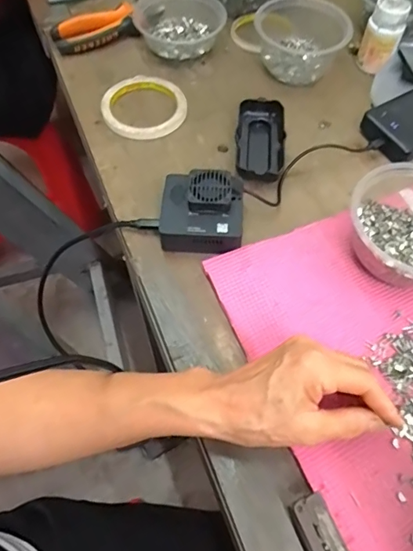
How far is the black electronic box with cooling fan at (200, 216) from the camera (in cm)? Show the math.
Opposite edges: (200, 169), (200, 253)
True span ≈ 8.1 cm
Apparent span = 253 − 169 = 84 px
Focal length ≈ 460 px
Depth = focal length × true span / apparent span = 460 × 8.1 / 84 = 44.4 cm
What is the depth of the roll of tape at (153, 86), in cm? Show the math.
Opposite edges: (100, 108), (187, 108)
True span ≈ 10.2 cm
Apparent span = 187 − 100 = 87 px
Depth = focal length × true span / apparent span = 460 × 10.2 / 87 = 53.9 cm
